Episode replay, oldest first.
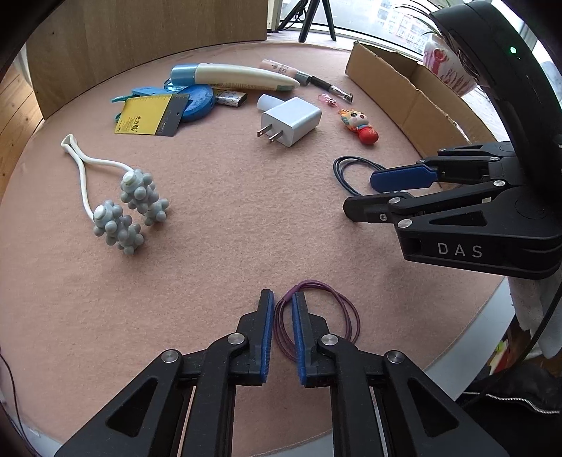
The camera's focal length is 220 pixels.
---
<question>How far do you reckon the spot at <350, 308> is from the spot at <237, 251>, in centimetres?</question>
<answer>8.2 cm</answer>
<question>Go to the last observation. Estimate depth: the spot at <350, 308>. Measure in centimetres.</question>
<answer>13.0 cm</answer>
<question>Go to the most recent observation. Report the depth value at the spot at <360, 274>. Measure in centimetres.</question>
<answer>14.0 cm</answer>
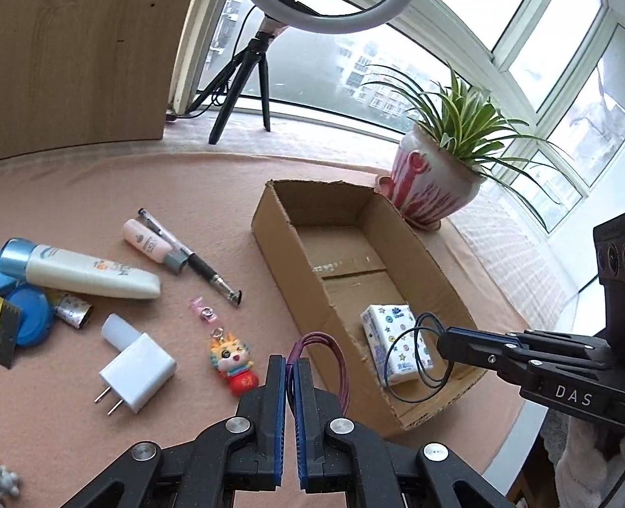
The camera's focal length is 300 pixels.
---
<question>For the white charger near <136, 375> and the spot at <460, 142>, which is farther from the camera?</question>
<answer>the spot at <460, 142></answer>
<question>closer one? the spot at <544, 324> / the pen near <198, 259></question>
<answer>the pen near <198, 259></answer>
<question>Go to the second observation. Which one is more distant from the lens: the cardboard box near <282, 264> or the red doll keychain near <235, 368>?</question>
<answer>the cardboard box</answer>
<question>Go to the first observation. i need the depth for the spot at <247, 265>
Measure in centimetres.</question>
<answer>13.4 cm</answer>
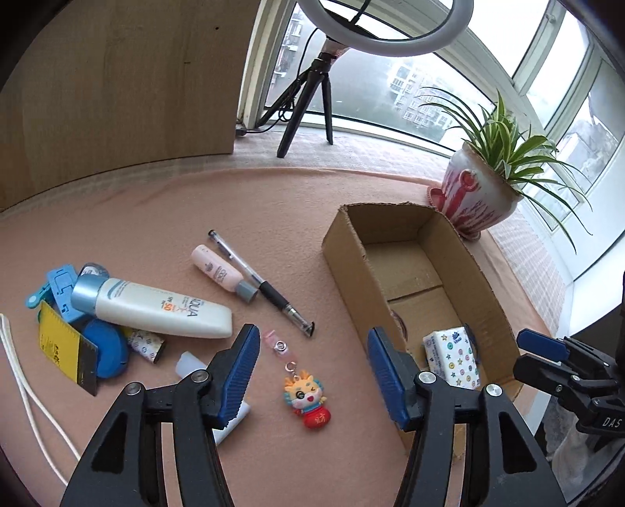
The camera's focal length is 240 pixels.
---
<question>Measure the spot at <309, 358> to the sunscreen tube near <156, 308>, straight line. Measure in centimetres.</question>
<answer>13.3 cm</answer>
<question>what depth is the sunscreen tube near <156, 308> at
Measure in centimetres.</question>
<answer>14.8 cm</answer>
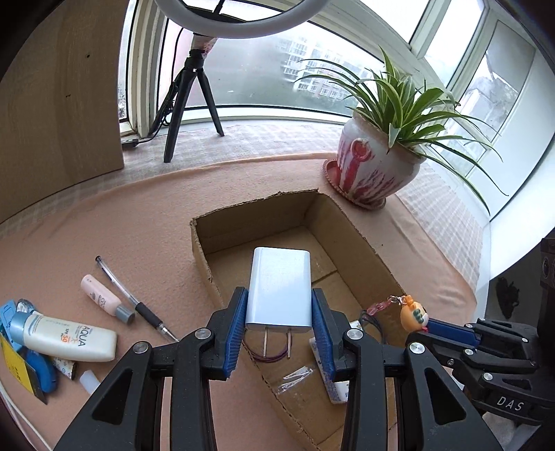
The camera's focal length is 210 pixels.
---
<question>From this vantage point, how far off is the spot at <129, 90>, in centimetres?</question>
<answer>26.3 cm</answer>
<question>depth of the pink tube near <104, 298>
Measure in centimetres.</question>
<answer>14.9 cm</answer>
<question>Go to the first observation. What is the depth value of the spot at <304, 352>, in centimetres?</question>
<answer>7.4 cm</answer>
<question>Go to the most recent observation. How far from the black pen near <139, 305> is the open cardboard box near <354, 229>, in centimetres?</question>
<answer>24.8 cm</answer>
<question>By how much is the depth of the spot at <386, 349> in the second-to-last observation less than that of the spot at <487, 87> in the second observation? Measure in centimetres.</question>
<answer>70.2 cm</answer>
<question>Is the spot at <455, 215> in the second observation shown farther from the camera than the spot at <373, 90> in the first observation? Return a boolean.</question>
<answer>true</answer>
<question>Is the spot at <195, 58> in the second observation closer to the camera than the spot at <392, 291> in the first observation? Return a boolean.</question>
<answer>false</answer>
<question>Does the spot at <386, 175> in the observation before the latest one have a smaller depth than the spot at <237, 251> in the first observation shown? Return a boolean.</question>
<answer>false</answer>
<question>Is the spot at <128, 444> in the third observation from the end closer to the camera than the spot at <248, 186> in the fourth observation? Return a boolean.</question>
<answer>true</answer>
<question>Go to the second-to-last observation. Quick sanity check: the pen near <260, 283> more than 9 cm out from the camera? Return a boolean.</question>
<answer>true</answer>
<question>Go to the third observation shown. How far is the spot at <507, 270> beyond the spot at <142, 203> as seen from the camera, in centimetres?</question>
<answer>18.1 cm</answer>
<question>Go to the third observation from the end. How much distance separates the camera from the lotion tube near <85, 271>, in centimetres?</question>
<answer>17.9 cm</answer>
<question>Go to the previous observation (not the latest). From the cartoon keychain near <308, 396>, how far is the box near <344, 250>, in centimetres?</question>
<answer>13.3 cm</answer>
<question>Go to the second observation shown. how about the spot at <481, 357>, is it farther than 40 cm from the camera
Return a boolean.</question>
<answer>false</answer>
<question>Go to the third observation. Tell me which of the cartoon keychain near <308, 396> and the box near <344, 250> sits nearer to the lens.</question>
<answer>the cartoon keychain</answer>
